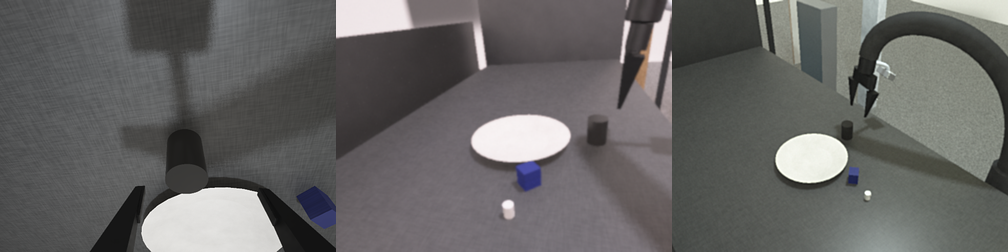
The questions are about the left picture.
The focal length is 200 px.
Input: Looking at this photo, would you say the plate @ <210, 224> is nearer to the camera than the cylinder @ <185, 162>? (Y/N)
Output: N.
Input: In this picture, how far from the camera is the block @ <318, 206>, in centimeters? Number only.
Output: 26.6
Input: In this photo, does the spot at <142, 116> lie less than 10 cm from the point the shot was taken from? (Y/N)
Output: N.
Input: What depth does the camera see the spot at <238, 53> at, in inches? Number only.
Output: 7.5
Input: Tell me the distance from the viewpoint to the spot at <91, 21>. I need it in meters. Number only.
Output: 0.179
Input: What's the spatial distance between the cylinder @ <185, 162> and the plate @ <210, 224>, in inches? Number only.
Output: 7.9
